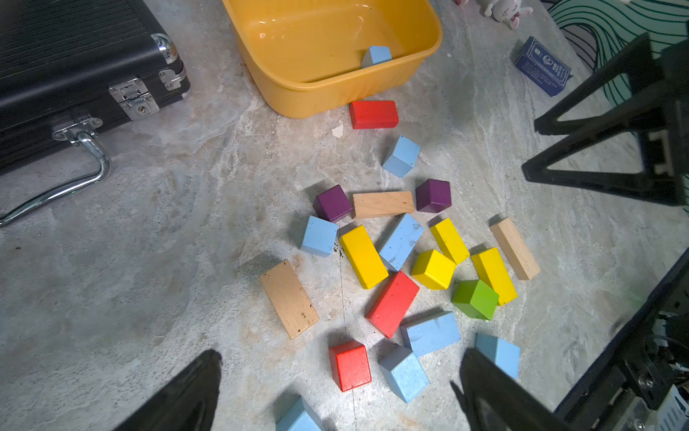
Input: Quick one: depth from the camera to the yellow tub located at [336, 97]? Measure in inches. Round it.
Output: 11 in
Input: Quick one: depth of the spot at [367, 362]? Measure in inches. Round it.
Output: 9 in
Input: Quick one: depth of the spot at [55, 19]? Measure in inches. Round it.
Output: 8 in
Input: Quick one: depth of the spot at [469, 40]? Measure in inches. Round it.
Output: 16 in
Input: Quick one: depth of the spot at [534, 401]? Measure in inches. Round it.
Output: 3 in
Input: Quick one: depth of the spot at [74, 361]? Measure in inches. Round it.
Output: 8 in
